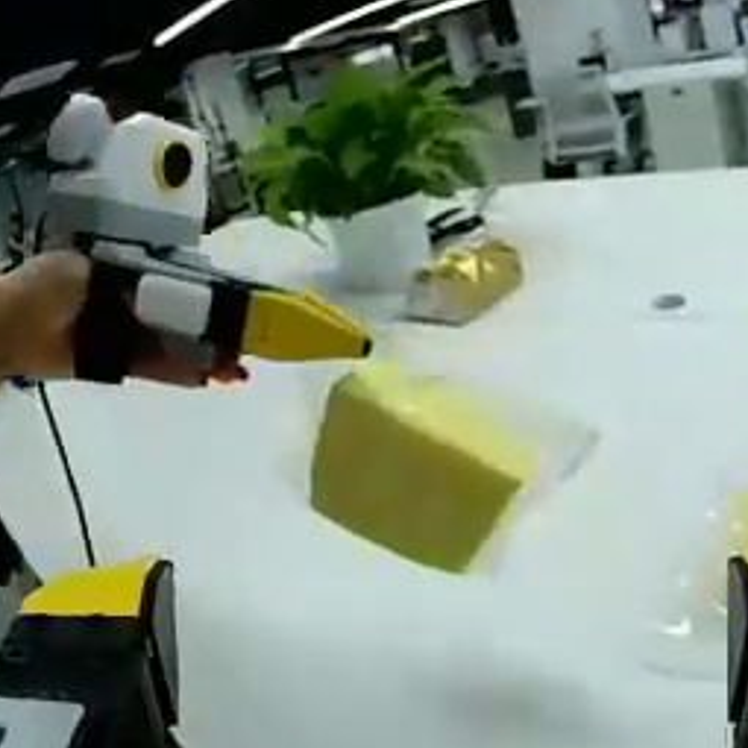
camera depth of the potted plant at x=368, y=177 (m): 0.86
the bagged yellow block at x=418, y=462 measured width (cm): 8
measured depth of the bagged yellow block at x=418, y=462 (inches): 9
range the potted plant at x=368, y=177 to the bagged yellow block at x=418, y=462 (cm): 68
